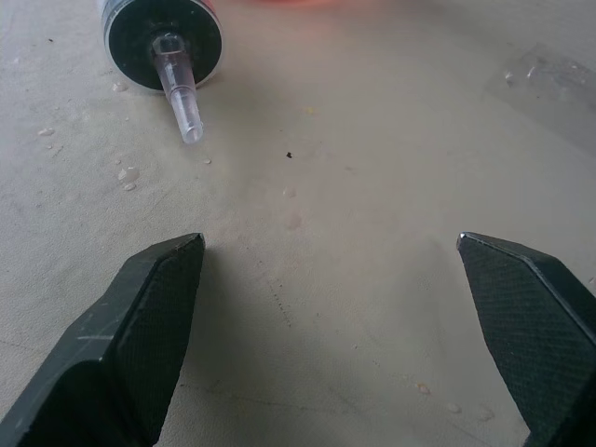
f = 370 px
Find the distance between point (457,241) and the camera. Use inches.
around 4.3 in
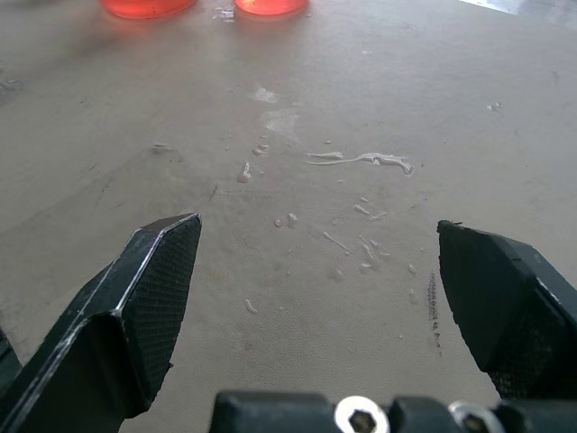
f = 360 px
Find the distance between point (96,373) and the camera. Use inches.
around 2.4 in
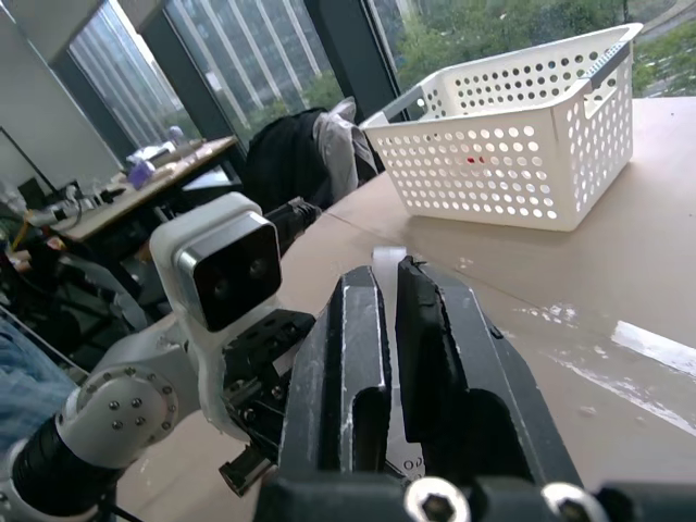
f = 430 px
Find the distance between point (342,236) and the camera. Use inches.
around 22.8 in
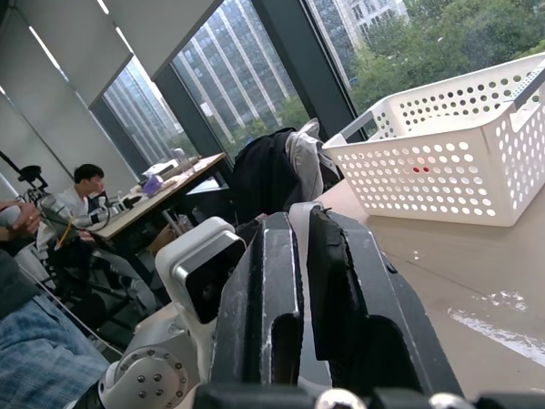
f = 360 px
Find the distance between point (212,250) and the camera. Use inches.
around 7.5 in
